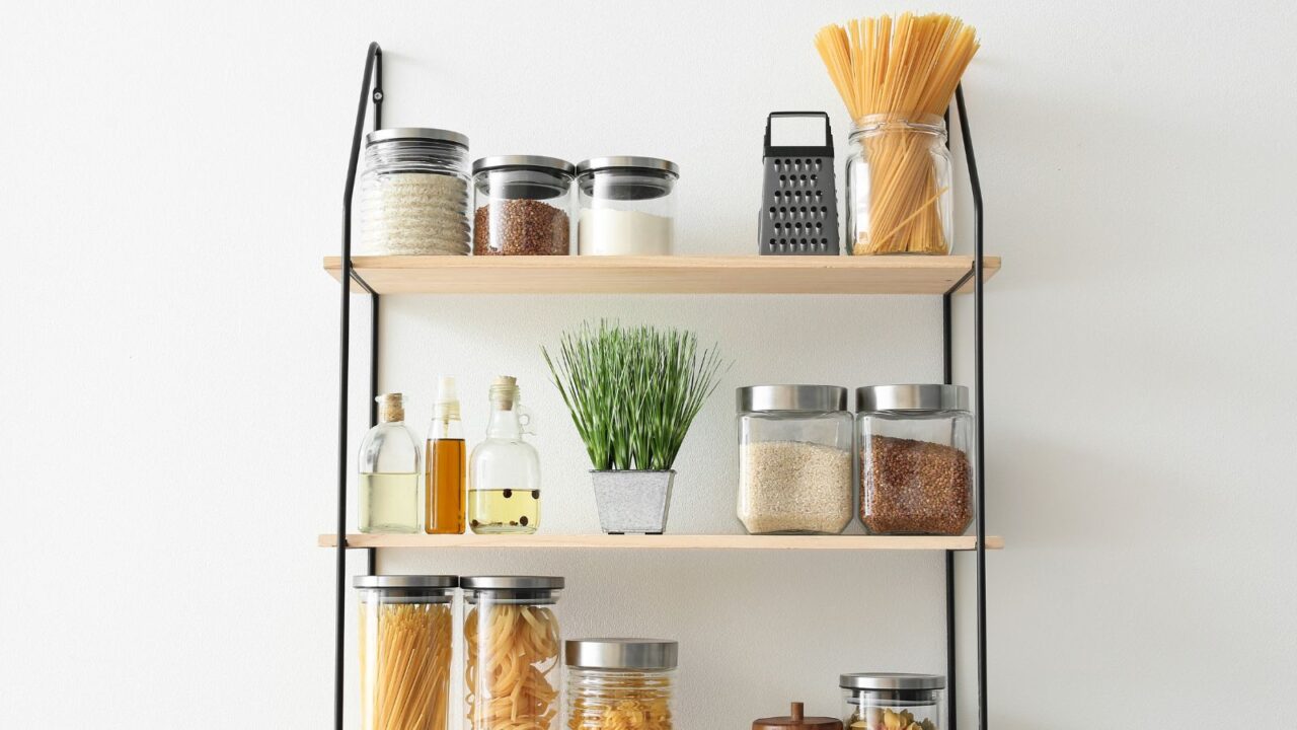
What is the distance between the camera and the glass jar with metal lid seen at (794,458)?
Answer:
It's 1.94 m away.
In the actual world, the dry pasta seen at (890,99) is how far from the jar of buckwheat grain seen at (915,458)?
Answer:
Roughly 0.39 m in a straight line.
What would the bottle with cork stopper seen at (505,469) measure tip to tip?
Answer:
I'd say 0.17 m.
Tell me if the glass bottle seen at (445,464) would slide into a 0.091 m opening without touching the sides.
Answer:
yes
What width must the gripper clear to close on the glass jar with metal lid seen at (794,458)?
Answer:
It's about 0.12 m across.
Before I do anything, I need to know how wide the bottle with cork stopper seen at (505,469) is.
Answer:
Approximately 0.08 m.
